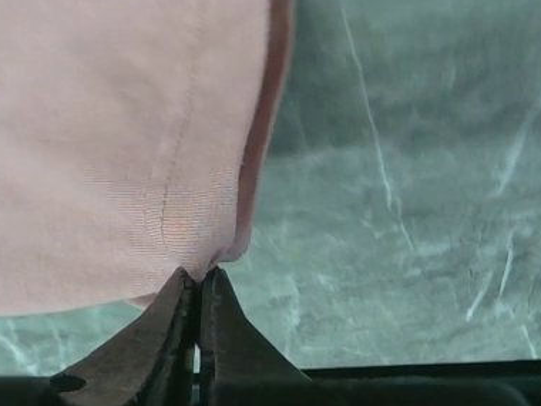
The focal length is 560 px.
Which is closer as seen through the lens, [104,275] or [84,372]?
[84,372]

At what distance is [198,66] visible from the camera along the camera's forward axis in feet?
0.578

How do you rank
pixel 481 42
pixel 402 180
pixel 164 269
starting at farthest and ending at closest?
pixel 164 269, pixel 402 180, pixel 481 42

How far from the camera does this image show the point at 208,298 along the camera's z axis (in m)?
0.116

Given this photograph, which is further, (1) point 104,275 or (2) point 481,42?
(1) point 104,275

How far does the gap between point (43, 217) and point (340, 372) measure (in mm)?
142

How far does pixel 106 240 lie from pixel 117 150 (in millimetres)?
41

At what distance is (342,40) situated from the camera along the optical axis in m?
0.170

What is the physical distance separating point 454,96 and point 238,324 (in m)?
0.109

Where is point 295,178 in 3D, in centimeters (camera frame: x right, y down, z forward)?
(0.8, -0.8, 19.7)

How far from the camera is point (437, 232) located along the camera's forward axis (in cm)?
20.1

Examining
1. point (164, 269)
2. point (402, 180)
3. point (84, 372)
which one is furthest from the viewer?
point (164, 269)

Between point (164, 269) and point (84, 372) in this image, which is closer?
point (84, 372)

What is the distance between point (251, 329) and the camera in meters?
0.099

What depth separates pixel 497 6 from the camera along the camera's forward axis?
0.160 metres

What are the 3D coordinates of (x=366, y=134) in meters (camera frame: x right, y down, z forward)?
(0.031, -0.022, 0.185)

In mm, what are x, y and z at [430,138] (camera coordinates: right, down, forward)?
(50, -20, 183)

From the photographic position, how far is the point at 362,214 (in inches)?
7.92

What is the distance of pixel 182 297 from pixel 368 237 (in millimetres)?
104

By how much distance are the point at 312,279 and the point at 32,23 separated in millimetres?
136

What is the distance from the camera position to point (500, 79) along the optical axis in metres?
0.170

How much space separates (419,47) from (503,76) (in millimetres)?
26

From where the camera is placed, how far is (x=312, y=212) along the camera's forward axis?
204mm
